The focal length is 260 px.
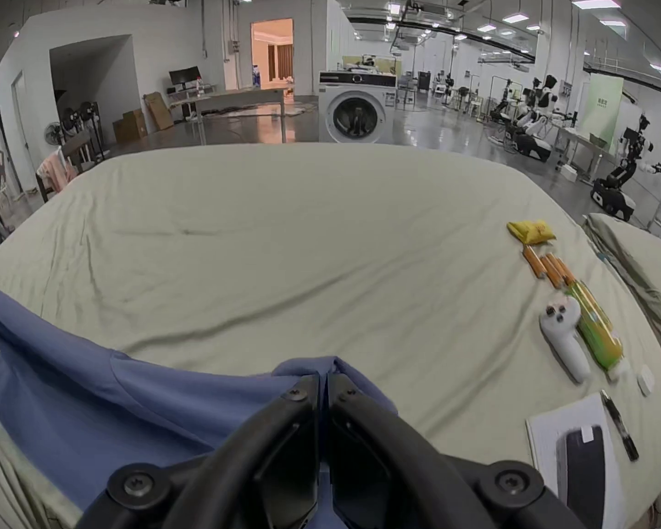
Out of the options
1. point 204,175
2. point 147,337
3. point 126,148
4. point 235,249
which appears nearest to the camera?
point 147,337

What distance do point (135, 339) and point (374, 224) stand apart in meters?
0.45

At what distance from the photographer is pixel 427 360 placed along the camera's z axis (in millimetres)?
283

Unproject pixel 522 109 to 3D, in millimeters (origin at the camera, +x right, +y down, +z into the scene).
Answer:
(4125, -3316, 3934)

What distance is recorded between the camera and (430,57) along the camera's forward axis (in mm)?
5396

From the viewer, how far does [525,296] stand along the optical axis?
1.156 ft

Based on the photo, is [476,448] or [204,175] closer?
[476,448]

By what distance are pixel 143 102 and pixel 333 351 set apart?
6245 millimetres

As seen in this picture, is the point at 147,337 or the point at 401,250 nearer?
the point at 147,337

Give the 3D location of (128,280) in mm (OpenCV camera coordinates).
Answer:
(-351, 28, 366)

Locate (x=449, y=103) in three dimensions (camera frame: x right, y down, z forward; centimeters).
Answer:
(346.2, -465.9, 613.4)

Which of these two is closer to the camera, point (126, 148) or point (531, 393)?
point (531, 393)

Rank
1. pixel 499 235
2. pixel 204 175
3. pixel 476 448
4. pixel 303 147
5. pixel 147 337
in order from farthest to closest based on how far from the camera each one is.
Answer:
1. pixel 303 147
2. pixel 204 175
3. pixel 499 235
4. pixel 147 337
5. pixel 476 448

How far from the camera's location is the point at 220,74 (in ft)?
16.26

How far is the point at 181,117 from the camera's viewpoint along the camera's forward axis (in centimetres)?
485.4

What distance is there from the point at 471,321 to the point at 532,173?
3.81 meters

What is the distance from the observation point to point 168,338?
0.975 ft

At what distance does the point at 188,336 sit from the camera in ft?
0.99

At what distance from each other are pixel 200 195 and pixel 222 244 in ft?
0.76

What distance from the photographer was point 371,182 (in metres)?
0.63

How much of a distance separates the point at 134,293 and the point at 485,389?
520 mm

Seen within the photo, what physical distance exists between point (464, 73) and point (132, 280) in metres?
8.54

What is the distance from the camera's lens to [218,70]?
4885 mm
